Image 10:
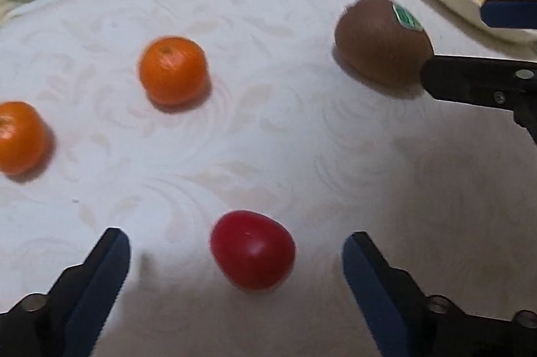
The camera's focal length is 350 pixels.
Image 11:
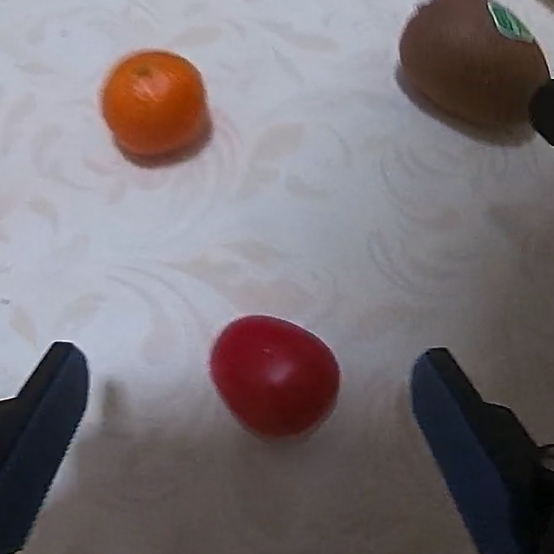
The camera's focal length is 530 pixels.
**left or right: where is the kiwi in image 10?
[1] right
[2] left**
[1] right

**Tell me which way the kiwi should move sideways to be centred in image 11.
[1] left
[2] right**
[1] left

